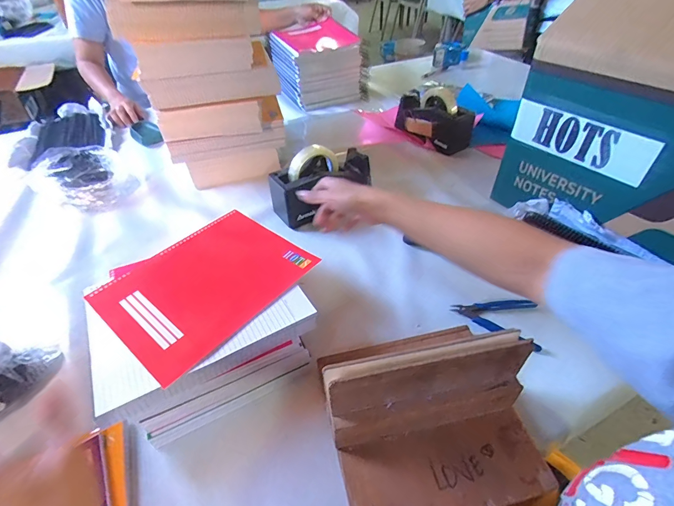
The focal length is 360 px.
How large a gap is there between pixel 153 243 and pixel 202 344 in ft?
1.119

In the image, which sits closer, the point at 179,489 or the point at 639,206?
the point at 179,489

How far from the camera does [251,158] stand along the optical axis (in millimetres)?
804

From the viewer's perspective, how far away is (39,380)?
1.512ft

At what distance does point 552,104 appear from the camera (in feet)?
1.791

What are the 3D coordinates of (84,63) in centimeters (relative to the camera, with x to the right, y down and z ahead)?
(-75.8, -56.9, 107.0)

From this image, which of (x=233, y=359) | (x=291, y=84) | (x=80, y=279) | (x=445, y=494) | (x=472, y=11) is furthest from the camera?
(x=472, y=11)

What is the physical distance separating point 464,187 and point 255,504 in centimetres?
67.3

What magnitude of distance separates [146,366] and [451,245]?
365mm

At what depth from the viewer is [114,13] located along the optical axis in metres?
0.575

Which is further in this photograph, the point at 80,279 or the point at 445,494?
the point at 80,279

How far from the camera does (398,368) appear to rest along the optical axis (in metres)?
0.336

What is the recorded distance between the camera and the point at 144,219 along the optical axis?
0.707 metres

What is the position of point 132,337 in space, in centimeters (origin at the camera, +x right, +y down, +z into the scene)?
(-24.3, 10.0, 42.3)

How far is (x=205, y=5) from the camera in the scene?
592 millimetres

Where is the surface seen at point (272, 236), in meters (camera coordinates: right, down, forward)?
(-0.100, -0.025, 0.551)

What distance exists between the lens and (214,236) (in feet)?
1.812

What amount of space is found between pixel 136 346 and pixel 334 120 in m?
0.792

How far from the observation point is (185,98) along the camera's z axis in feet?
2.226

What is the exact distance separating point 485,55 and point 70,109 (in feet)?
4.765

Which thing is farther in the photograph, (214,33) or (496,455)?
(214,33)

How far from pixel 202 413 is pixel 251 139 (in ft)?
1.760

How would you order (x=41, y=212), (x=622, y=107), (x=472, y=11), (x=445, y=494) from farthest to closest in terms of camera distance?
(x=472, y=11) > (x=41, y=212) > (x=622, y=107) > (x=445, y=494)
